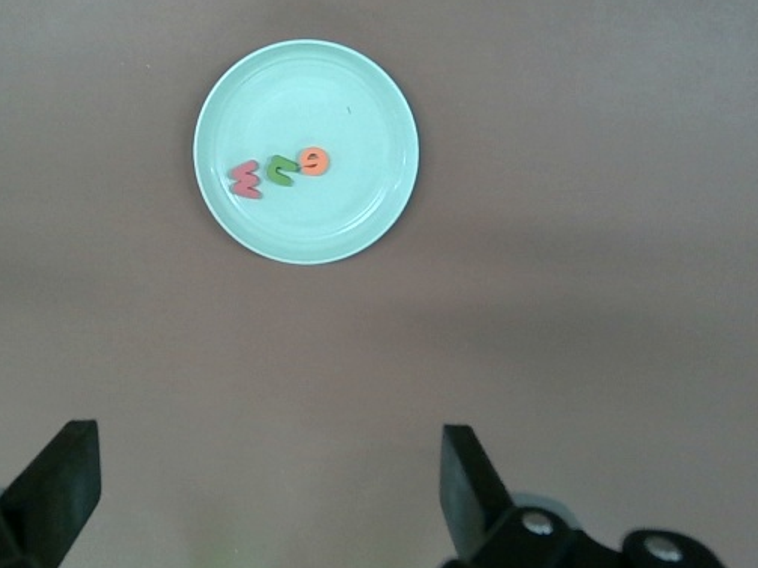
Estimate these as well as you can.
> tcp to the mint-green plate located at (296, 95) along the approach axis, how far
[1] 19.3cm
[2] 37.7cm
2
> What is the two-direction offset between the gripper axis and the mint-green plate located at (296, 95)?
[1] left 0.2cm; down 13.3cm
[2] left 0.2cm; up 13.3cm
2
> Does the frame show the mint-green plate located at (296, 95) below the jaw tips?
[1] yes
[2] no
2
